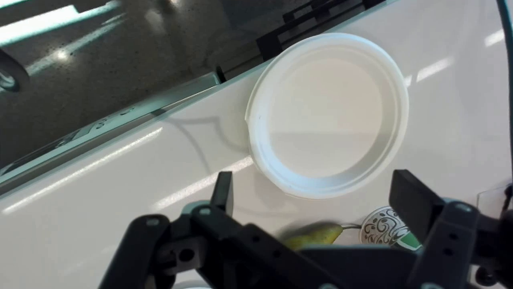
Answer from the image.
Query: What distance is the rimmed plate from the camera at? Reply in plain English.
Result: That's 40.1 centimeters.
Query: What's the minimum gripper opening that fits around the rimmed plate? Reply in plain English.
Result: The rimmed plate: about 21.7 centimeters.
